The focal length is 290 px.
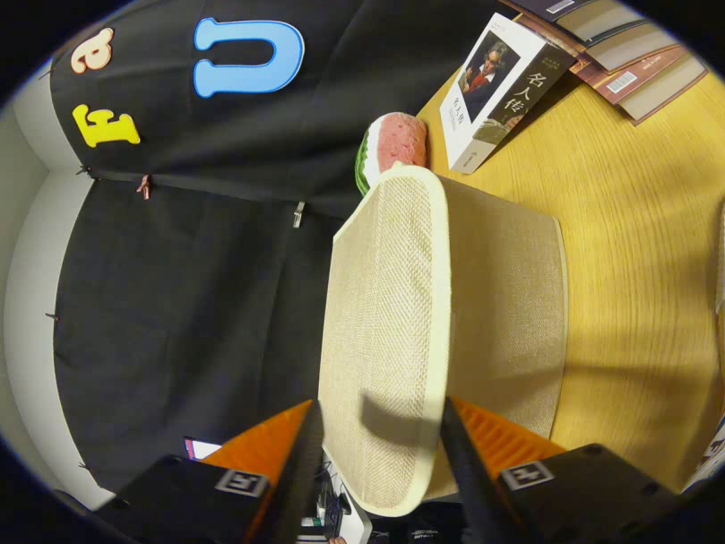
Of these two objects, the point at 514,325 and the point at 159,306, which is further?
the point at 159,306

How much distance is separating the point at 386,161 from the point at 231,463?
1.627ft

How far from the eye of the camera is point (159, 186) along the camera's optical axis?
1.060 m

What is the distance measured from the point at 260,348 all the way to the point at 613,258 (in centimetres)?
103.8

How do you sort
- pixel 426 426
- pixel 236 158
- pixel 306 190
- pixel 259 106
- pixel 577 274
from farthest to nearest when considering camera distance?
pixel 306 190, pixel 236 158, pixel 259 106, pixel 577 274, pixel 426 426

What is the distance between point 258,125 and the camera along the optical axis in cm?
74.5

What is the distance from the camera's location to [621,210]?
0.562 feet

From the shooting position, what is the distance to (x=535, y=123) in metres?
0.266

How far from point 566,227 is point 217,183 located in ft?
3.932

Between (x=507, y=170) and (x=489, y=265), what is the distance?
0.221 m

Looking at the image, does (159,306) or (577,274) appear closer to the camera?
(577,274)

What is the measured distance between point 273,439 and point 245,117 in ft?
2.981

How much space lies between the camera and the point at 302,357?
0.993m

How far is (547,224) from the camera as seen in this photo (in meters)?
0.228

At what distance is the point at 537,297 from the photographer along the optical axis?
20.3 cm

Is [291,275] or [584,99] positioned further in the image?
[291,275]

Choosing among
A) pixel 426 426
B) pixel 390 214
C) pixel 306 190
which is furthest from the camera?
pixel 306 190

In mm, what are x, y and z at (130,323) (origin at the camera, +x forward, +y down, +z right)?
(890, 218, -938)

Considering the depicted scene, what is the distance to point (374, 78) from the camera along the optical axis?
556 millimetres

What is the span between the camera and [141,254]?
3.228 ft

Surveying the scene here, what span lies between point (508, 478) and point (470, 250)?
155mm

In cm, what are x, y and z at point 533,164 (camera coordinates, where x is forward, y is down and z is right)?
(27.8, -14.6, 19.5)

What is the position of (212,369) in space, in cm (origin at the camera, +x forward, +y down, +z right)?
(92.0, 39.9, -55.3)
